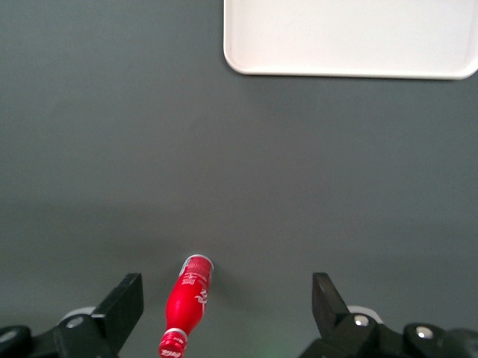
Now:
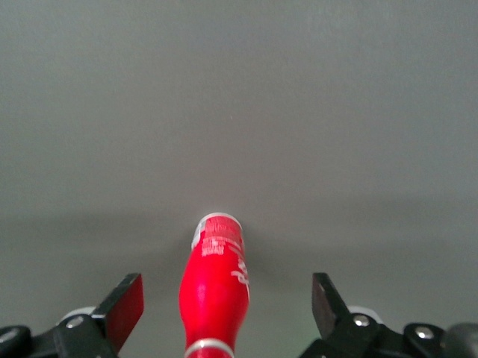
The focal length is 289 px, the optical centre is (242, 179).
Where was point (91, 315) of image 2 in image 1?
on the gripper
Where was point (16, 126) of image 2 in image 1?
[82, 192]
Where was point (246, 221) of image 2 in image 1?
[215, 262]
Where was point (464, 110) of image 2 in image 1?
[361, 208]
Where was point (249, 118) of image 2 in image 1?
[221, 201]
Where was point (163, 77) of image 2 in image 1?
[171, 173]
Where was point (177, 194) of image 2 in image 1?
[173, 241]
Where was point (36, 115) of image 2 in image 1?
[94, 187]
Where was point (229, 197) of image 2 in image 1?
[205, 246]
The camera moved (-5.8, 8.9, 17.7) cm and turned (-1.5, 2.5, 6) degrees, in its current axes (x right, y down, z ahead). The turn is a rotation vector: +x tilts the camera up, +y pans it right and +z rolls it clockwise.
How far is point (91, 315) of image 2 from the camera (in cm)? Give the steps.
Match in image 1: it moves with the camera, so can't triangulate
Estimated depth: about 10.6 cm
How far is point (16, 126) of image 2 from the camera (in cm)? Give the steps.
Match in image 1: (82, 192)
Lens distortion: small
With the camera's turn undone = (82, 192) rotated by (1.5, -2.5, -6) degrees = (67, 202)
Shift in y = 202 - 126 = 76 px
Pixels from centre = 202 - 179 = 23 px
Depth = (focal length * move down - pixels from centre * move ahead) / shift = (289 * 8.9 - 23 * 17.7) / 76 = (2572.1 - 407.1) / 76 = 2165 / 76 = 28.5 cm
